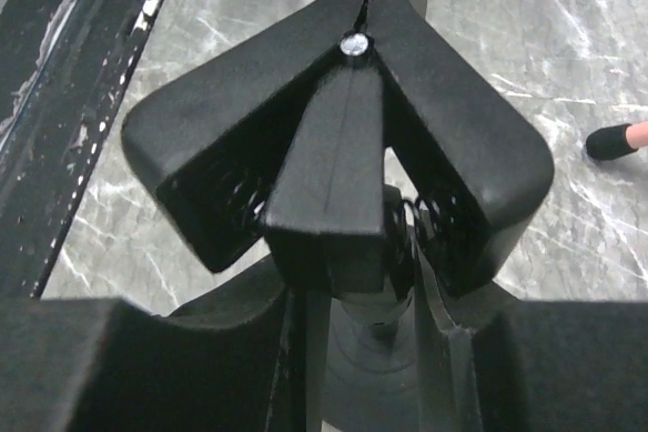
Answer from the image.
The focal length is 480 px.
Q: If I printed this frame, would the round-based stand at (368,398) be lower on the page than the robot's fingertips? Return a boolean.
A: True
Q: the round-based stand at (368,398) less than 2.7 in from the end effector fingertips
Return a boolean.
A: False
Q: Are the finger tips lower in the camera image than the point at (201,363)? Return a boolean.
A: False
